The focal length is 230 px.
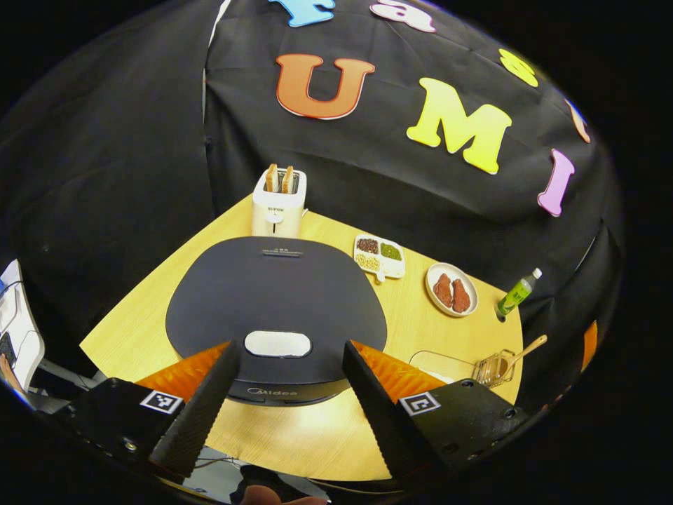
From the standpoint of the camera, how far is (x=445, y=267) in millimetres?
638

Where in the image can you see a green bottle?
(517, 293)

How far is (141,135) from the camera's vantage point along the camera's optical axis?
401 mm

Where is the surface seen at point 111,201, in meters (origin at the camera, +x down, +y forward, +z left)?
(-0.199, 0.430, 0.713)

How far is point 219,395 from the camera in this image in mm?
86

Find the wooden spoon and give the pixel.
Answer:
[524, 350]

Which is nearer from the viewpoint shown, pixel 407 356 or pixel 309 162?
pixel 407 356

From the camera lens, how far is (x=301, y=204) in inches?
18.04

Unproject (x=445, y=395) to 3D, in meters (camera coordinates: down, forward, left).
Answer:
(0.068, 0.070, -0.051)

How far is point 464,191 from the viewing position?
0.648 meters

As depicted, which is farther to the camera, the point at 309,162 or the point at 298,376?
the point at 309,162

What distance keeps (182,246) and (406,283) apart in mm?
574

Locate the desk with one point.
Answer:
[301,438]

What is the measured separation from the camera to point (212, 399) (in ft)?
0.248

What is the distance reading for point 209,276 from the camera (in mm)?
204

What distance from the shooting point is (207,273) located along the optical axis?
0.207 metres

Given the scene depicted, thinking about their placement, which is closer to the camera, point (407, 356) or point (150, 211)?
point (407, 356)

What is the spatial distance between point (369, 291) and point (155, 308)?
39.2cm

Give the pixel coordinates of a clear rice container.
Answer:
(440, 363)

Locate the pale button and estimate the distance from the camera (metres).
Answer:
[277,344], 0.162 metres

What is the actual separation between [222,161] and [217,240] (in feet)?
1.457

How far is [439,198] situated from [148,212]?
1.030 m

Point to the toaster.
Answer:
(278, 200)
